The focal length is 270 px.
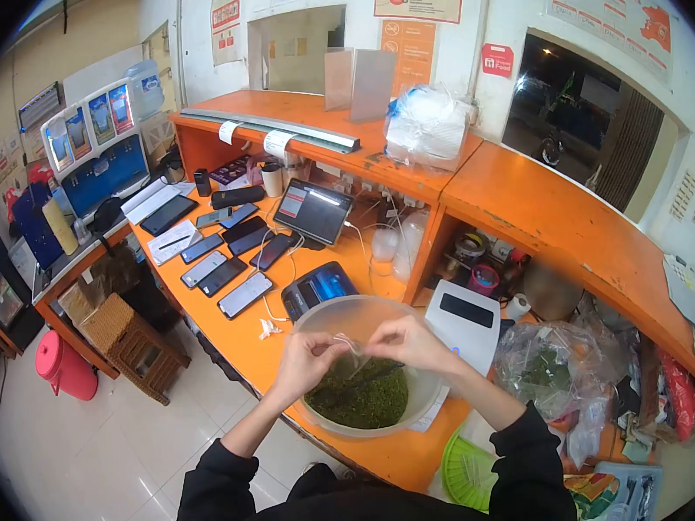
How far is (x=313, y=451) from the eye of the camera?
1.064 m

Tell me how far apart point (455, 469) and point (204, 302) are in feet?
2.515

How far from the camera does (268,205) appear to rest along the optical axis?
3.516 ft

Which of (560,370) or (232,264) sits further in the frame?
(232,264)

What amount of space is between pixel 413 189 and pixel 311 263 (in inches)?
18.10

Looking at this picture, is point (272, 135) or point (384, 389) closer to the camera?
point (384, 389)

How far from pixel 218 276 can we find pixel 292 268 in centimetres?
24.4

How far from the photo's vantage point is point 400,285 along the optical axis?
0.805 metres

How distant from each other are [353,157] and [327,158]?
0.061m

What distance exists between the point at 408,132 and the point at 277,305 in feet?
1.760

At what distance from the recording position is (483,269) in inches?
28.65

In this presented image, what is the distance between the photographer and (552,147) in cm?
363.4

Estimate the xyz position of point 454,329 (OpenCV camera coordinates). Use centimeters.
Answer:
(22.3, 14.4, 51.2)

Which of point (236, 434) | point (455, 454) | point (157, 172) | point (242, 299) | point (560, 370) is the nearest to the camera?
point (236, 434)

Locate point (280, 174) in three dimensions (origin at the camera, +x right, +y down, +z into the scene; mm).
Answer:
(-286, -365, 1077)

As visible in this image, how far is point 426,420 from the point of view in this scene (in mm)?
482

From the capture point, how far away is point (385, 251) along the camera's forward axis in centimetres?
84.3

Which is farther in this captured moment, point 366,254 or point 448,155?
point 366,254

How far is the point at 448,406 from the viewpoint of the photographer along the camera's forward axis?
55.8 centimetres

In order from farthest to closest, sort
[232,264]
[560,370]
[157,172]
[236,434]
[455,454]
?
1. [157,172]
2. [232,264]
3. [560,370]
4. [455,454]
5. [236,434]

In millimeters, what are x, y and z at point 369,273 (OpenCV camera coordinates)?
(69, 40, 835)

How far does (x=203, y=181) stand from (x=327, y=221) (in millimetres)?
717

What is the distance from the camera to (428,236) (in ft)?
1.778
